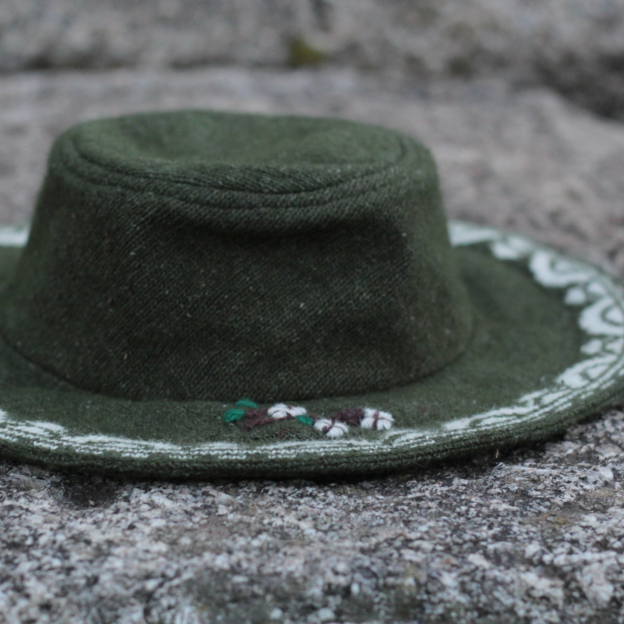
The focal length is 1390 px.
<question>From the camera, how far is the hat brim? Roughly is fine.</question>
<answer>53 cm.</answer>
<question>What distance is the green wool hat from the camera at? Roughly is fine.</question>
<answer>55 cm.</answer>
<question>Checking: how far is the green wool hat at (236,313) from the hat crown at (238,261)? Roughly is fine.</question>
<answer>2 cm.</answer>
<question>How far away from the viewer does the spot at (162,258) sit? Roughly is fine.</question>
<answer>54 cm.</answer>
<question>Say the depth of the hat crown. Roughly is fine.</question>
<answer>54 cm.</answer>
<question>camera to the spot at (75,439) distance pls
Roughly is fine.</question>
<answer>52 cm.</answer>
